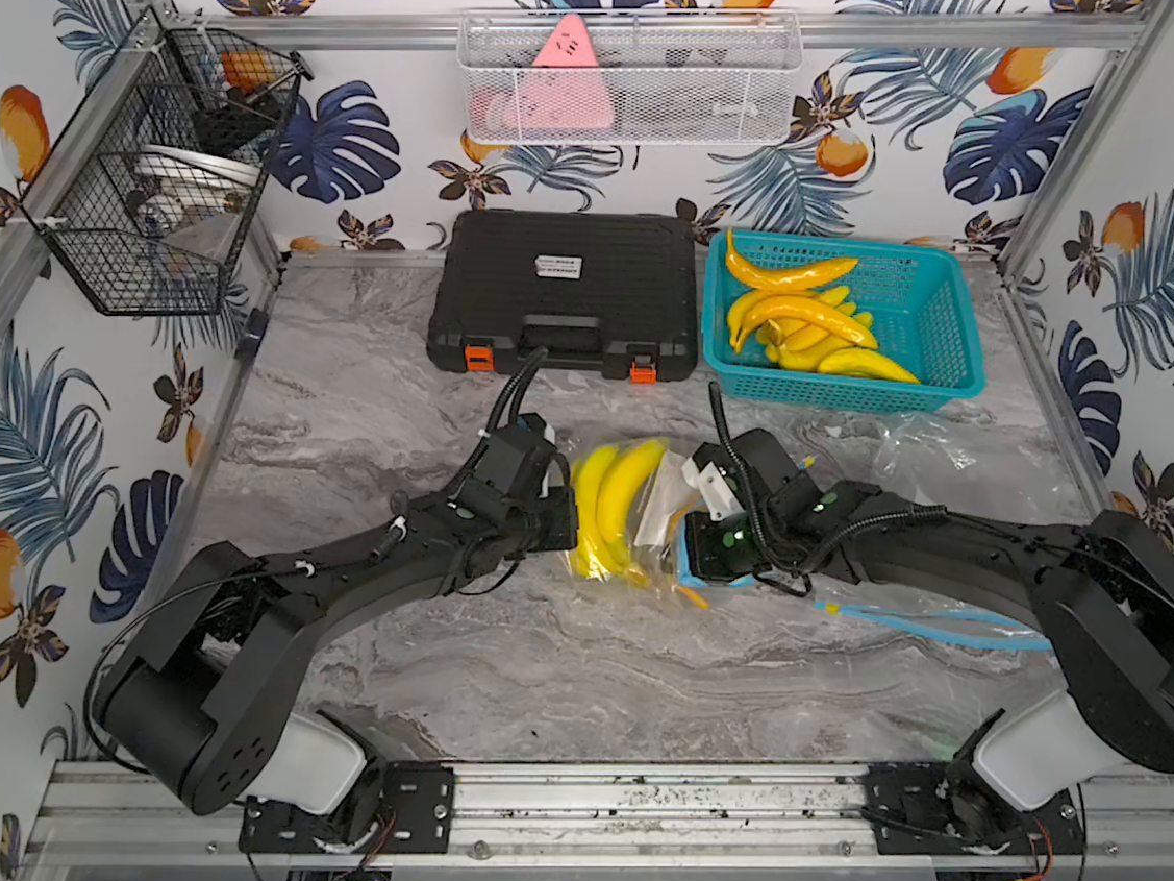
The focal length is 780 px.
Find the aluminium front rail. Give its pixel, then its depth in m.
(725, 822), 0.761 m
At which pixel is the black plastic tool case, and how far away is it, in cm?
(557, 294), 110.3 cm
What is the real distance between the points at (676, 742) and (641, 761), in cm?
4.1
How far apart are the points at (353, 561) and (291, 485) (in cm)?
50.2
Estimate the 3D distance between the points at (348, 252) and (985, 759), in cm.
109.5
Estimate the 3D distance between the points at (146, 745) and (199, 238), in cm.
54.0
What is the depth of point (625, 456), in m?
0.932
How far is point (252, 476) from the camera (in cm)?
99.8
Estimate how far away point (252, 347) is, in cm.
113.0
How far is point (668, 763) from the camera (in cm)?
79.2
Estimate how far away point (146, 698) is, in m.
0.451
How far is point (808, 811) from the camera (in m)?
0.772
